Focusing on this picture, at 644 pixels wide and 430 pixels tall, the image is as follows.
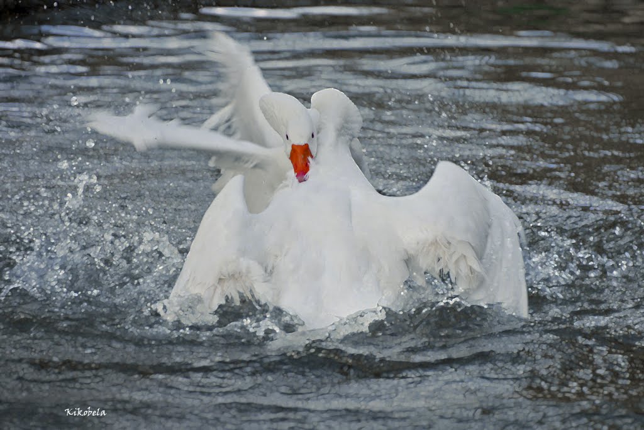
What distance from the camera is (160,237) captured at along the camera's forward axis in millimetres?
10031

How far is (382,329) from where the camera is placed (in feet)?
25.2

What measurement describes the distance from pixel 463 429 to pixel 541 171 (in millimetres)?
5370

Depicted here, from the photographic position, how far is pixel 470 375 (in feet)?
23.5

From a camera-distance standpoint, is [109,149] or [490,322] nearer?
[490,322]

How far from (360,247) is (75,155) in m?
5.12

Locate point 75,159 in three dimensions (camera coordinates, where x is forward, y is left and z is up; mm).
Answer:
(12273, 1689, 383)

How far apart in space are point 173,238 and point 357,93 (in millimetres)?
4680

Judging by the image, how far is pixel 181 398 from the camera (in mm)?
6891

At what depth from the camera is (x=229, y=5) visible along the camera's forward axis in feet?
66.3

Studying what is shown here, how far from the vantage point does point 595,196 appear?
10836 mm

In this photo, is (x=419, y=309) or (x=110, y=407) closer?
(x=110, y=407)

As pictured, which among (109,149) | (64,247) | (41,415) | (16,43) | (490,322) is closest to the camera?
(41,415)

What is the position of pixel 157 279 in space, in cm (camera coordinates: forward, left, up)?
(910, 83, -33)

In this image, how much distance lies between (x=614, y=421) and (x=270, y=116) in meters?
3.42

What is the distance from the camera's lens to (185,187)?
1145 centimetres

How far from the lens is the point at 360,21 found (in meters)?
18.7

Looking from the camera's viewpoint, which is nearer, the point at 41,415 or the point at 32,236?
the point at 41,415

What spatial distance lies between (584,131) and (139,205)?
3.67 metres

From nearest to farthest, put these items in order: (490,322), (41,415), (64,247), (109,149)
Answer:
(41,415) → (490,322) → (64,247) → (109,149)

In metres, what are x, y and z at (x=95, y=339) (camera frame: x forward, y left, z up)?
(7.83, 0.99, -0.54)

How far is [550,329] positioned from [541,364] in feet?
1.80

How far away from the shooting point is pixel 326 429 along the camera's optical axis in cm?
649
